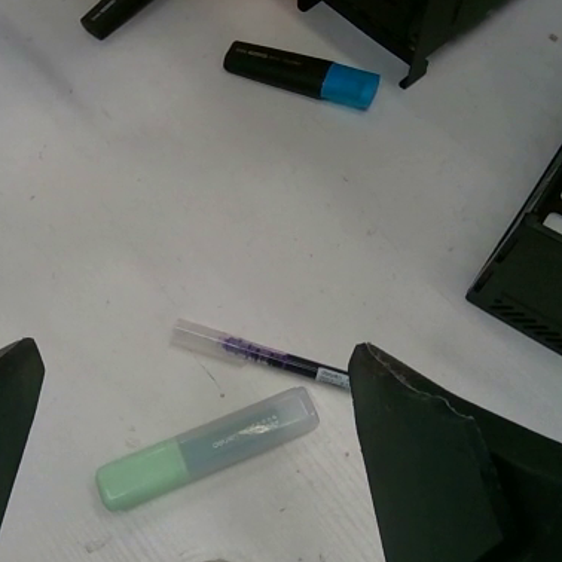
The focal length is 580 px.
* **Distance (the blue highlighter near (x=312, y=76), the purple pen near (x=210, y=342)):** 19 centimetres
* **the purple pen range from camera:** 33 centimetres
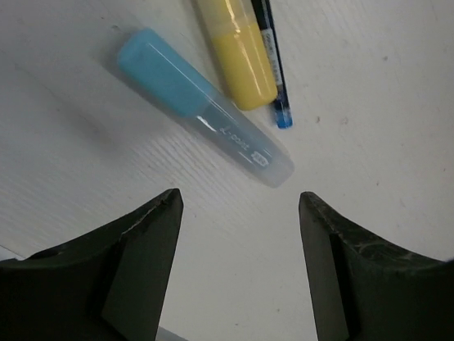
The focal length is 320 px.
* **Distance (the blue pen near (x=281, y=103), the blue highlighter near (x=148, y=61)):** 8 centimetres
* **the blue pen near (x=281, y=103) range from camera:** 18 centimetres
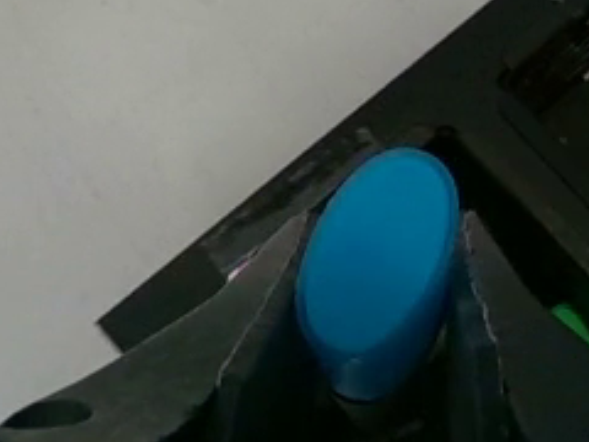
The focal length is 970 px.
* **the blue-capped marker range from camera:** 12 centimetres
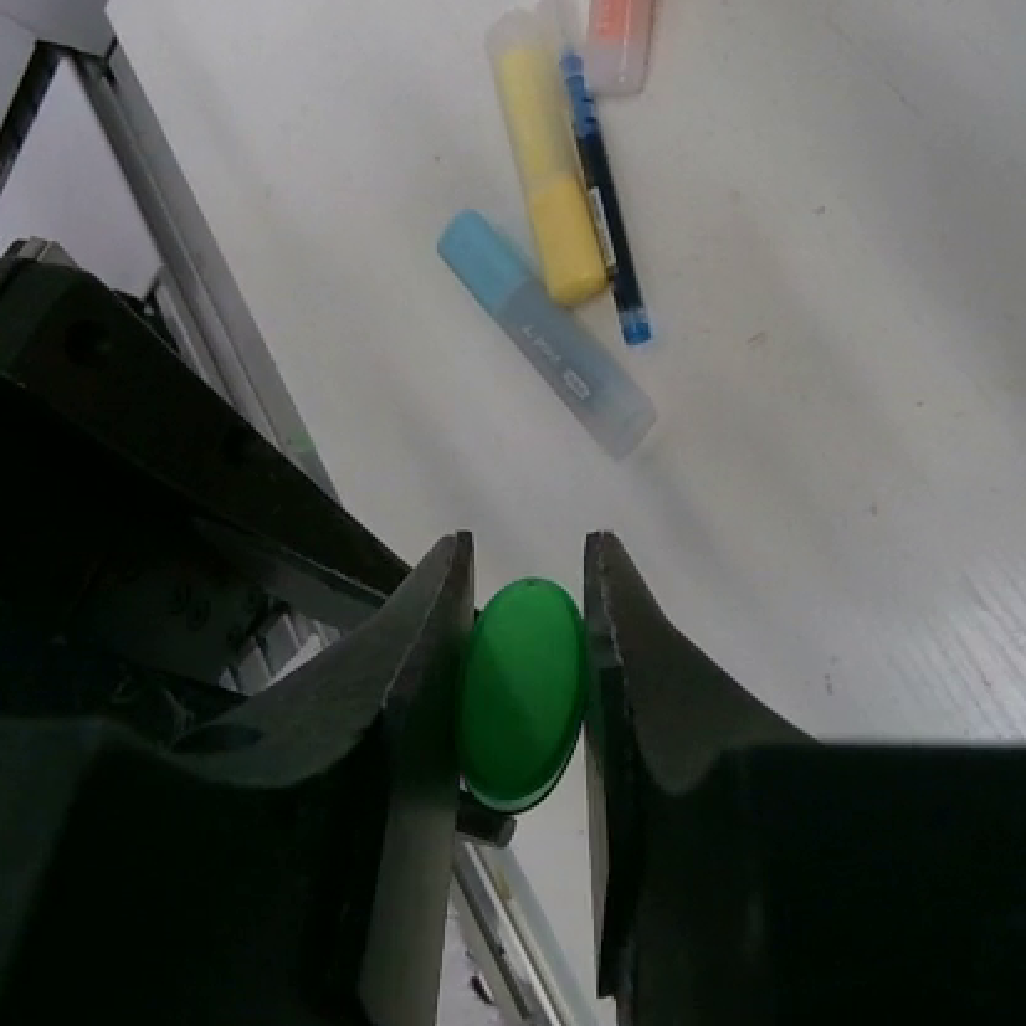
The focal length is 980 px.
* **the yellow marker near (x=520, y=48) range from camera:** 37 centimetres
